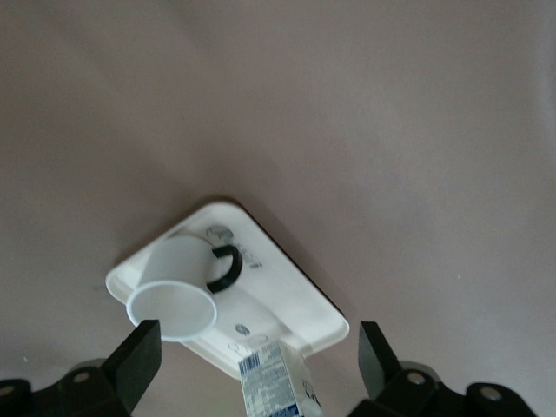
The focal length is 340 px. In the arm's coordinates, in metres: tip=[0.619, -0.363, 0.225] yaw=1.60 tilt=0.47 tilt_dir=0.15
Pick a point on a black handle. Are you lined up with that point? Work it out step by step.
Black handle: pixel (221, 284)
Spot straight below the gripper: (255, 156)
Error right in the picture ≈ -0.044 m
Error up in the picture ≈ -0.114 m
Picture right, in the arm's axes = (cos(yaw), sin(yaw)) = (cos(1.60), sin(1.60)) = (-0.029, 1.000)
Picture up, in the arm's axes = (-sin(yaw), cos(yaw)) = (-1.000, -0.029)
Move = error right · picture right + error up · picture up = -0.044 · (-0.029, 1.000) + (-0.114) · (-1.000, -0.029) = (0.115, -0.041) m
Target = tip + move = (0.619, -0.363) + (0.115, -0.041) = (0.734, -0.404) m
Distance to move = √(0.115² + (-0.041)²) = 0.122 m
Lined up (within 0.02 m)? 0.122 ≥ 0.02, so no
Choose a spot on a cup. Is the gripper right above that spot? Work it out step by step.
Cup: pixel (172, 294)
Spot straight below the gripper: (255, 156)
Error right in the picture ≈ -0.117 m
Error up in the picture ≈ -0.174 m
Picture right, in the arm's axes = (cos(yaw), sin(yaw)) = (cos(1.60), sin(1.60)) = (-0.029, 1.000)
Picture up, in the arm's axes = (-sin(yaw), cos(yaw)) = (-1.000, -0.029)
Move = error right · picture right + error up · picture up = -0.117 · (-0.029, 1.000) + (-0.174) · (-1.000, -0.029) = (0.177, -0.112) m
Target = tip + move = (0.619, -0.363) + (0.177, -0.112) = (0.796, -0.475) m
Distance to move = √(0.177² + (-0.112)²) = 0.209 m
Lined up (within 0.02 m)? 0.209 ≥ 0.02, so no
